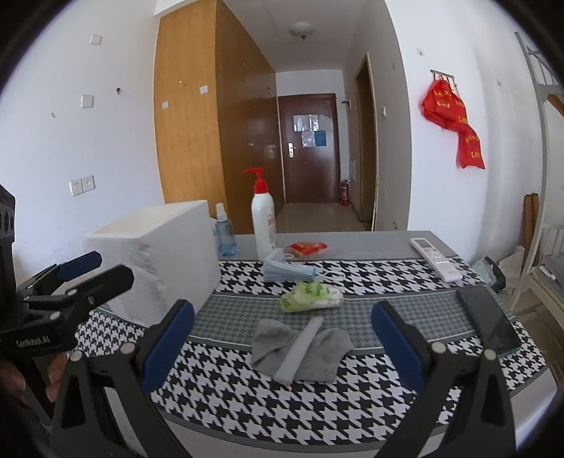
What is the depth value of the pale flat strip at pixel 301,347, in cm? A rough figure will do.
23 cm, roughly.
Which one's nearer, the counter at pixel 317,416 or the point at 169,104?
The counter at pixel 317,416 is in front.
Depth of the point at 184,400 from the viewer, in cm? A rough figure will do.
Approximately 17 cm.
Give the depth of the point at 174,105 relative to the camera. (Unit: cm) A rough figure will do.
Roughly 126 cm from the viewpoint.
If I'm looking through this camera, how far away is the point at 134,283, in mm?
It's roughly 237 mm from the lens.
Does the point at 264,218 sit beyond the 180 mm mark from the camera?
yes
